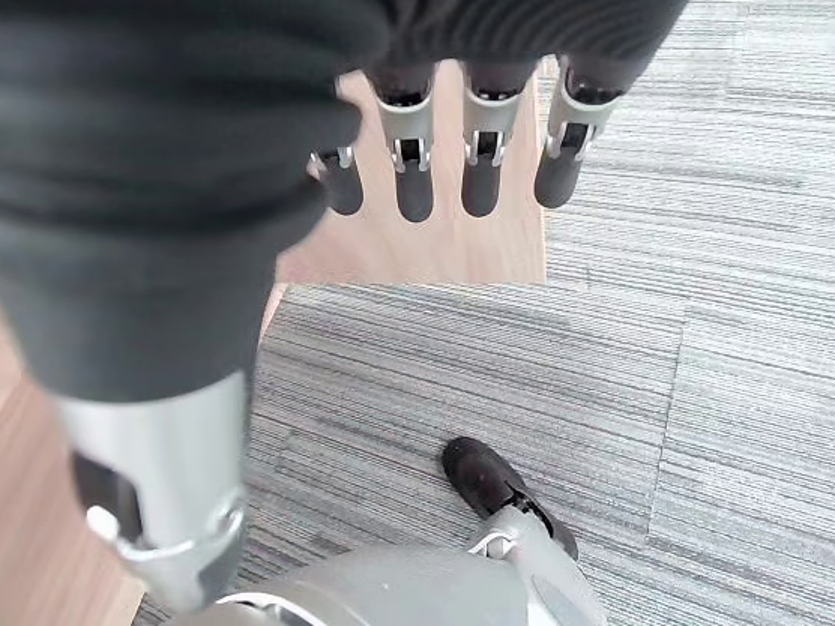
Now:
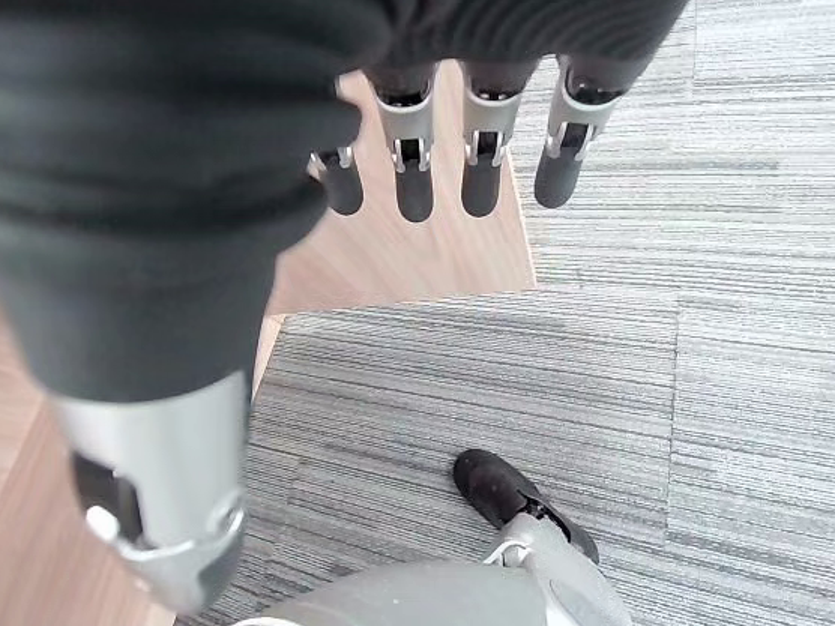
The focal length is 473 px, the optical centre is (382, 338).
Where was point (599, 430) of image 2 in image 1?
[592, 430]
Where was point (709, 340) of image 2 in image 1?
[711, 353]
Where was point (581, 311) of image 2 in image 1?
[587, 311]
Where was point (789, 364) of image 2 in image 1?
[787, 385]
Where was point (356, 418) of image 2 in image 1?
[350, 394]
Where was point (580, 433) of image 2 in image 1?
[572, 431]
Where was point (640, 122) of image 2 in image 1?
[668, 125]
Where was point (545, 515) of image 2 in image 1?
[531, 509]
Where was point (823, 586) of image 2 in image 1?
[795, 604]
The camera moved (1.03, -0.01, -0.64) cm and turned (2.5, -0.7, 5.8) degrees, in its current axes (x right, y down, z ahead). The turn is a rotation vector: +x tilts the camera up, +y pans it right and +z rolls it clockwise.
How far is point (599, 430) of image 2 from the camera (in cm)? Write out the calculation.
Match in image 1: (592, 430)
Lens distortion: small
With the camera's turn undone = (592, 430) rotated by (-2.5, 0.7, -5.8) degrees = (610, 430)
Shift in x = 610 - 599 = 11 px
Pixels from centre = 610 - 382 = 228 px
Depth = (focal length · move right - pixels from centre · move ahead) / shift = (473 · 1.03 - 228 · (-0.64)) / 11 = (487.19 - (-145.92)) / 11 = 633.11 / 11 = 57.6 cm
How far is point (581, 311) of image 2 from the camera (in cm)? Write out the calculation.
Match in image 1: (587, 311)
Lens distortion: small
With the camera's turn undone = (587, 311) rotated by (-2.5, 0.7, -5.8) degrees = (591, 311)
Shift in x = 591 - 581 = 10 px
Pixels from centre = 591 - 382 = 209 px
Depth = (focal length · move right - pixels from centre · move ahead) / shift = (473 · 1.03 - 209 · (-0.64)) / 10 = (487.19 - (-133.76)) / 10 = 620.95 / 10 = 62.1 cm
